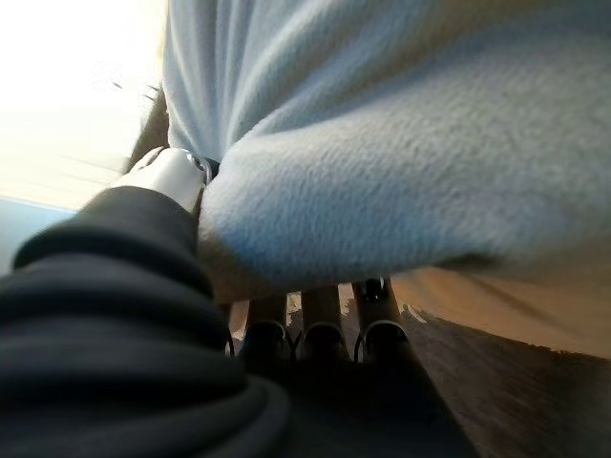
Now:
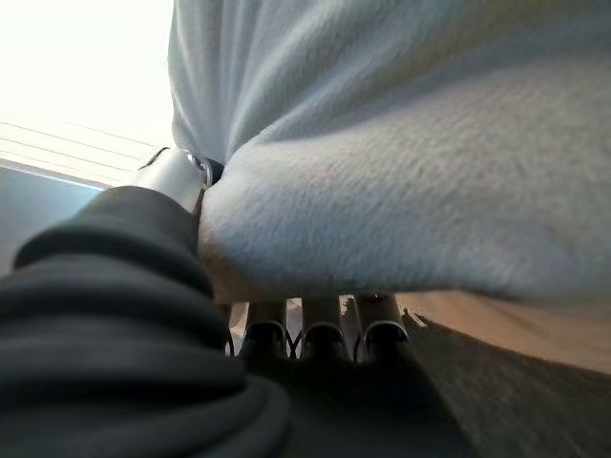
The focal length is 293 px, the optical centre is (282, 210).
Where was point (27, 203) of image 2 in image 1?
out of view
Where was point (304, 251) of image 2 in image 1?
moved
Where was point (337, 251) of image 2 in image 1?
moved
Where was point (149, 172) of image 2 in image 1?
on the gripper
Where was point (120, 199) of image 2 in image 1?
on the gripper
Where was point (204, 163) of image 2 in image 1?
on the gripper
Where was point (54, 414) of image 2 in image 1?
on the gripper
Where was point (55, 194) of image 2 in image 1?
out of view
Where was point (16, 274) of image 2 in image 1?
on the gripper
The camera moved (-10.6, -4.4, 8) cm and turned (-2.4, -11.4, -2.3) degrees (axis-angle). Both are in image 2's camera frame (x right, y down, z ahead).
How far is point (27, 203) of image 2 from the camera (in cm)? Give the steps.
In image 1: out of view, so can't triangulate
Depth ≈ 81.8 cm
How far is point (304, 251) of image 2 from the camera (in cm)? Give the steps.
In image 1: it moved, so can't triangulate
Depth ≈ 6.6 cm
